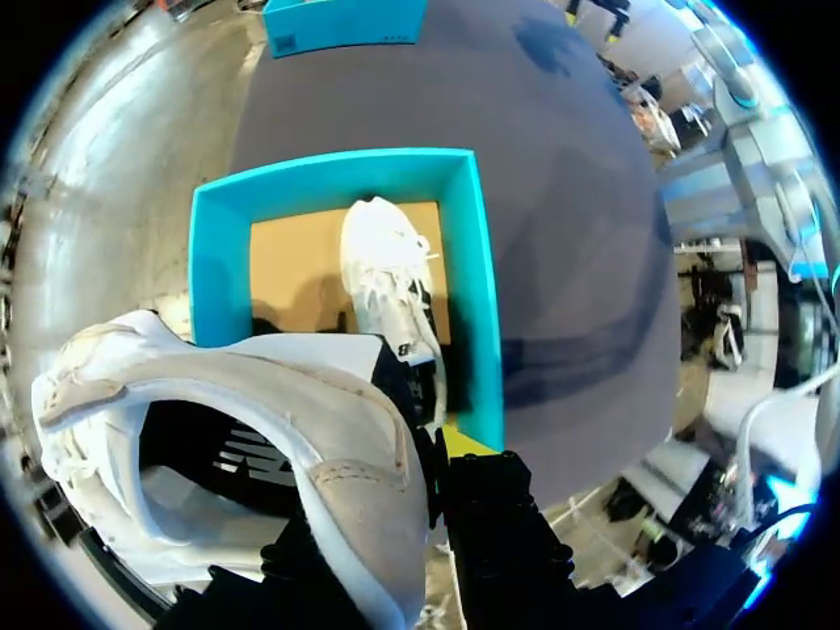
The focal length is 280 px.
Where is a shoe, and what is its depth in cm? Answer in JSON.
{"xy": [386, 276], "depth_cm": 28.1}
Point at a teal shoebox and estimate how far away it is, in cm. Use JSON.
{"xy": [407, 176], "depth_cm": 28.5}
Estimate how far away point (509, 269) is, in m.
0.403
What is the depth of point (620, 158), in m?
0.442
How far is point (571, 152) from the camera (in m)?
0.418
